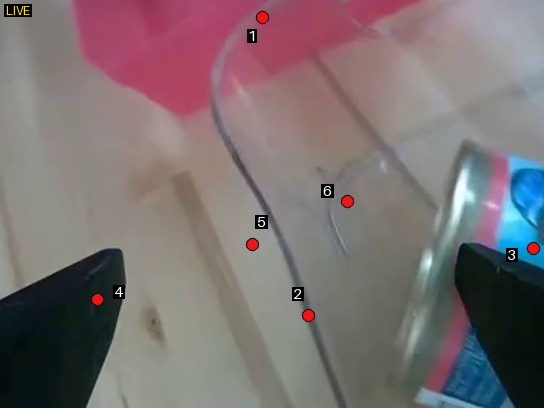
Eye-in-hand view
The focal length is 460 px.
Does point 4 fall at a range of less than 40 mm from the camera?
No

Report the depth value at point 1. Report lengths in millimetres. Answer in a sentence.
The depth is 211 mm.

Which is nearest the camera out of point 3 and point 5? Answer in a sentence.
I'd say point 3.

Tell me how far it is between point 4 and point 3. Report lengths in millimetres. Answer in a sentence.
My estimate is 102 mm.

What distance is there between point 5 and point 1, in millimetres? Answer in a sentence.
I'd say 107 mm.

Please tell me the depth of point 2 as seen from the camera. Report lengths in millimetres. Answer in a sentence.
I'd estimate 209 mm.

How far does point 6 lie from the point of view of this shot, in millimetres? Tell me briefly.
Around 220 mm.

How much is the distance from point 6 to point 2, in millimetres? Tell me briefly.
~56 mm

